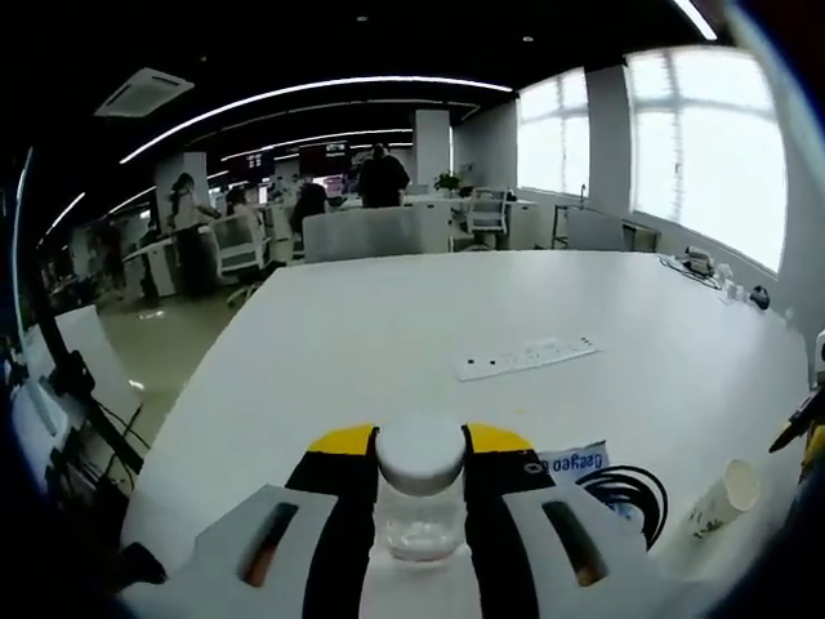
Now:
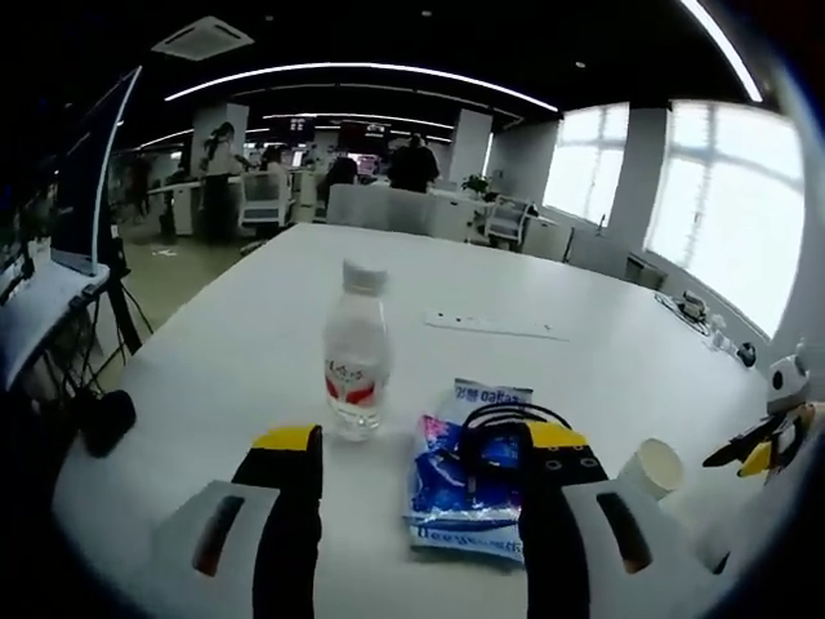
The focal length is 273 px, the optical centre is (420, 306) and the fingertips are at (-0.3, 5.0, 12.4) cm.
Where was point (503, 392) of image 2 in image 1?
[577, 455]
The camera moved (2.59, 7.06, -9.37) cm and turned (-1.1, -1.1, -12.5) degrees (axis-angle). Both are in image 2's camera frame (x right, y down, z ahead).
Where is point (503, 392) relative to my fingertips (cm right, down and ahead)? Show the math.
In image 1: (577, 455)
Lens distortion: too large to triangulate
Depth by eye: about 30.3 cm
Right of the camera: about 9.9 cm
Down from the camera: about 10.2 cm
From the fingertips = (right, down, depth) - fingertips = (9.9, 10.2, 30.3) - (-0.3, 5.0, 12.4) = (10.2, 5.2, 17.9) cm
Between the fingers? no
